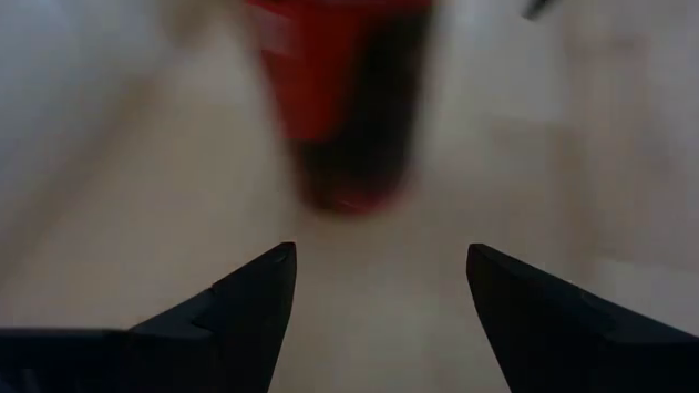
Prompt: Tell me the distance from the camera to point <286, 272>. Measure in mm.
Response: 93 millimetres

Prompt: Say the depth of point <586, 288>. Measure in mm.
Response: 146 millimetres

Prompt: Give me the direct distance from point <567, 91> to point <335, 288>. Measure in mm.
Response: 179 millimetres

